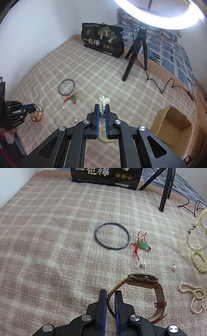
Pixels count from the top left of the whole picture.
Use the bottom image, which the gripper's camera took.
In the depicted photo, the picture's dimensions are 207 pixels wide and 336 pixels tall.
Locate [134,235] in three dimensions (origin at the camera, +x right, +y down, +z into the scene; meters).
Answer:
(0.061, -0.034, 0.248)

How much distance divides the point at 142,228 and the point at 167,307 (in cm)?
17.5

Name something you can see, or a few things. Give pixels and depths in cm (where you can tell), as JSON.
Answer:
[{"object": "small pearl bracelet", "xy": [195, 297]}, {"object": "blue bangle", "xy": [112, 236]}, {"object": "yellowish bead bracelet", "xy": [199, 261]}, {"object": "gold-faced watch", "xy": [143, 277], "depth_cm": 11.7}]

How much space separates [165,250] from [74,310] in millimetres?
207

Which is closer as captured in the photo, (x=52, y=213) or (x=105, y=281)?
(x=105, y=281)

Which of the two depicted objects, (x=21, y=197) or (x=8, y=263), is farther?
(x=21, y=197)

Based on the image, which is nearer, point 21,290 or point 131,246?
point 21,290

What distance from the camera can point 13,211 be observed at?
25.5 cm

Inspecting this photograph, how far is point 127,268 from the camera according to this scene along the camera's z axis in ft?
0.66

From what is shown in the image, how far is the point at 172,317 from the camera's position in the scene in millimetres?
155

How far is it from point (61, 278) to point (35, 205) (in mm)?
225

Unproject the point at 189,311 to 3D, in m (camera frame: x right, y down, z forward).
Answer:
(0.150, 0.102, 0.160)

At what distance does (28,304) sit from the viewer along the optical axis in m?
0.14

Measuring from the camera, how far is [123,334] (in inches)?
2.35

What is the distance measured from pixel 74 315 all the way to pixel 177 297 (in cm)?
16.8

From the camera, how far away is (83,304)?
0.16m

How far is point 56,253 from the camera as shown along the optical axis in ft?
0.65

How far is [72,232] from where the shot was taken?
0.23m
